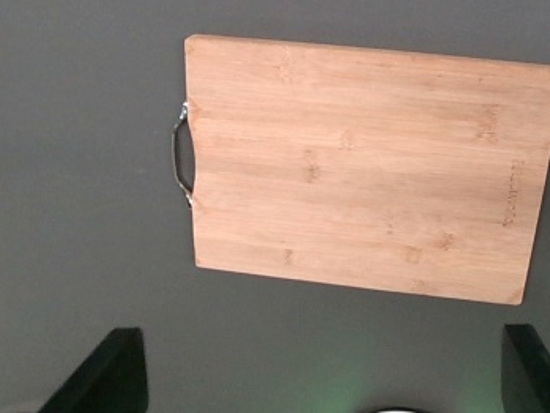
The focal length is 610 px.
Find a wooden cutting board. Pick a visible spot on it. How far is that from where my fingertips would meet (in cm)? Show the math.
Where the fingertips would meet: at (325, 365), depth ≈ 16.4 cm
Wooden cutting board: at (367, 167), depth ≈ 56.3 cm
Ahead = object depth - fingertip depth = 56.3 - 16.4 = 39.9 cm
Right of the fingertips ≈ 1.4 cm
Down from the fingertips ≈ -3.1 cm
Straight-line distance = sqrt(ahead^2 + right^2 + down^2) = sqrt(39.9^2 + 1.4^2 + (-3.1)^2) = 40.0 cm
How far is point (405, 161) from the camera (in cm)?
55.6
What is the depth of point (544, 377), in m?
0.122
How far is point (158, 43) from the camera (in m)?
0.556
